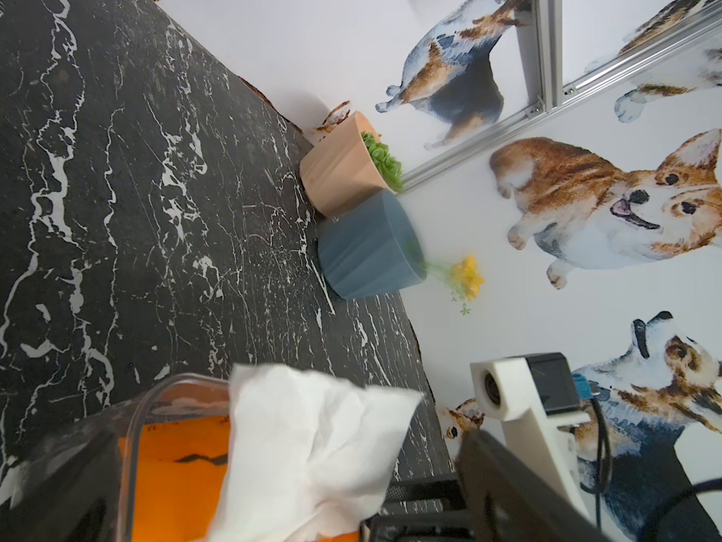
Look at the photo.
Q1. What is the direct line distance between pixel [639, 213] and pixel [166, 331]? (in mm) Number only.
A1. 820

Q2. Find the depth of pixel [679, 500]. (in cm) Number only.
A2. 65.2

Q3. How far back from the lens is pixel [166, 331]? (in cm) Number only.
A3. 24.8

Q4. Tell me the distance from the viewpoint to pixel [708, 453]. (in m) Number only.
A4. 0.649

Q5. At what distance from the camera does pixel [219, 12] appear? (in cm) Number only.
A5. 43.4

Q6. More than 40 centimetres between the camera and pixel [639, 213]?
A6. Yes.

